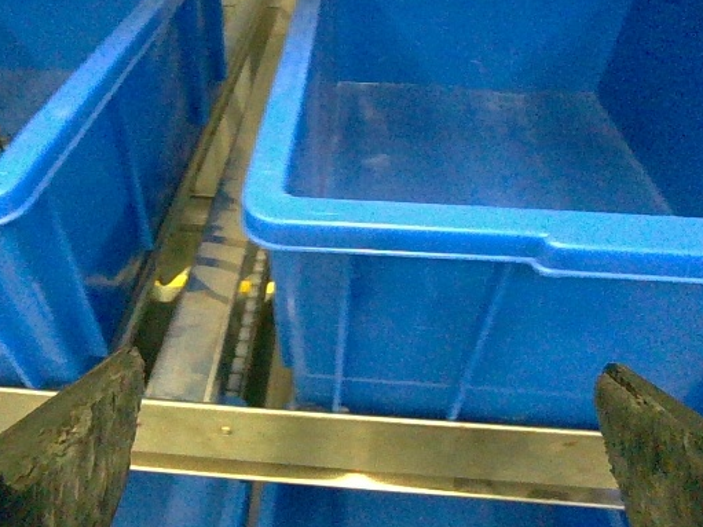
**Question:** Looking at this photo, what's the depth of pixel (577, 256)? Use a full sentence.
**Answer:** The distance between the lens and pixel (577, 256) is 20.1 centimeters.

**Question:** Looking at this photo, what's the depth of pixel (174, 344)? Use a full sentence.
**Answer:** The distance between the lens and pixel (174, 344) is 34.2 centimeters.

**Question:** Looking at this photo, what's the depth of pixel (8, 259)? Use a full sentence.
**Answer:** The distance between the lens and pixel (8, 259) is 23.9 centimeters.

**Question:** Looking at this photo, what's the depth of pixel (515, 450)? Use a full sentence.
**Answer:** The distance between the lens and pixel (515, 450) is 31.3 centimeters.

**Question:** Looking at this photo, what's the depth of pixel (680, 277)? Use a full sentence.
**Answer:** The distance between the lens and pixel (680, 277) is 20.5 centimeters.

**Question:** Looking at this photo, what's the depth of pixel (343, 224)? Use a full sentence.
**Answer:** The distance between the lens and pixel (343, 224) is 20.6 centimeters.

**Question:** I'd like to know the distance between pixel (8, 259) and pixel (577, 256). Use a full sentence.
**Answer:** The distance separating pixel (8, 259) and pixel (577, 256) is roughly 24.0 centimeters.

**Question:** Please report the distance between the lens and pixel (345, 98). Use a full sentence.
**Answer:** In this image, the depth of pixel (345, 98) is roughly 64.7 centimeters.

